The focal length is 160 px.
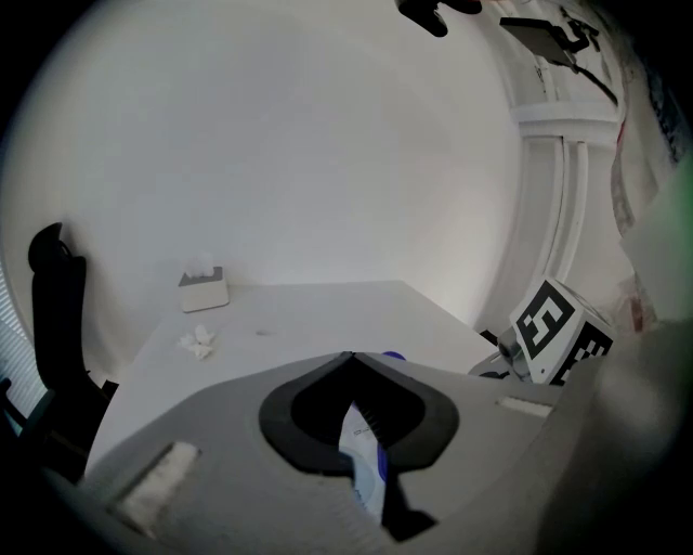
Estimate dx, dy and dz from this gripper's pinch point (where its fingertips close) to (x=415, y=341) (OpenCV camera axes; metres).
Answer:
(0.143, 0.098, 0.230)

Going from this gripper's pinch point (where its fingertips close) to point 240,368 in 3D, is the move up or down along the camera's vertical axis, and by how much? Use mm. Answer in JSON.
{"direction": "down", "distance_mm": 98}

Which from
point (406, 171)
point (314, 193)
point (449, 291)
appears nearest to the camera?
point (314, 193)

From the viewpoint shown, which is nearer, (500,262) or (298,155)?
(298,155)

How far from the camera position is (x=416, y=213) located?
1.936ft

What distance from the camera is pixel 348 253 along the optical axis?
56.1cm

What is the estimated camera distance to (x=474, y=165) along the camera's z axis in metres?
0.60

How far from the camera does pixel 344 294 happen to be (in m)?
0.52

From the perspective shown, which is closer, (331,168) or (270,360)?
(270,360)

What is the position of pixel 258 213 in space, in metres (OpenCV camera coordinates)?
(-0.260, -0.179, 0.420)

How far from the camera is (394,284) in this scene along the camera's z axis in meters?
0.63

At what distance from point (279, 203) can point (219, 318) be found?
0.34 metres

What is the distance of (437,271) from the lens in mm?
753

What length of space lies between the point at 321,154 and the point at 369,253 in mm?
361

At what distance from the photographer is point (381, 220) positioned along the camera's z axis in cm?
55.6

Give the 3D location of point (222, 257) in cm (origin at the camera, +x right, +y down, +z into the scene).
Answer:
(-38.2, -5.3, 42.3)

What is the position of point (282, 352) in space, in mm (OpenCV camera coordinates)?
(-121, 142, 269)

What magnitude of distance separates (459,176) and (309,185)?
0.67m

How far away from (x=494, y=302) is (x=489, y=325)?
0.966 ft

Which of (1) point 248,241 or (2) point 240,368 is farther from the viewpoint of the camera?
(1) point 248,241

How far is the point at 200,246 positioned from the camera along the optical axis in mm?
386

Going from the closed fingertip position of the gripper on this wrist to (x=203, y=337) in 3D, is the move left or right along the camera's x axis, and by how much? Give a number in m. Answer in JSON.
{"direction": "left", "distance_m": 0.285}

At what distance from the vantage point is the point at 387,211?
0.55 meters

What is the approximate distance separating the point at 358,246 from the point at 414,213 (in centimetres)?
26.0

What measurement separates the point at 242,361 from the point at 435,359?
1.197 ft

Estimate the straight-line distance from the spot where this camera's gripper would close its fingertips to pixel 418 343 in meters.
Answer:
0.29

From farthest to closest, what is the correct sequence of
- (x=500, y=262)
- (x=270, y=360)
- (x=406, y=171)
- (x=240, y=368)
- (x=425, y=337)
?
(x=500, y=262)
(x=406, y=171)
(x=425, y=337)
(x=270, y=360)
(x=240, y=368)
